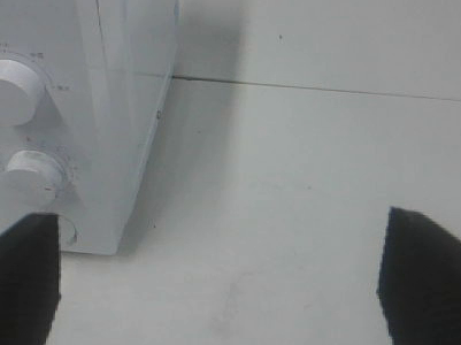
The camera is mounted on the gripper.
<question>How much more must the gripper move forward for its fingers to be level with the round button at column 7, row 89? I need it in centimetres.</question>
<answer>Approx. 20.8cm.</answer>
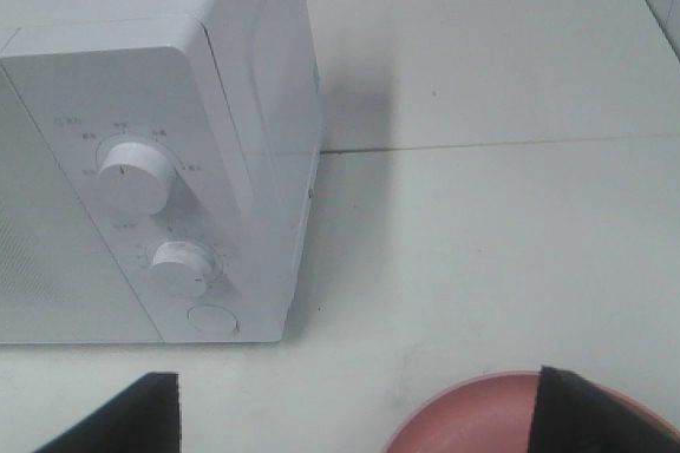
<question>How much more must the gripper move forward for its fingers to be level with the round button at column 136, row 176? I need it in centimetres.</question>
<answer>Approx. 20.4cm.</answer>
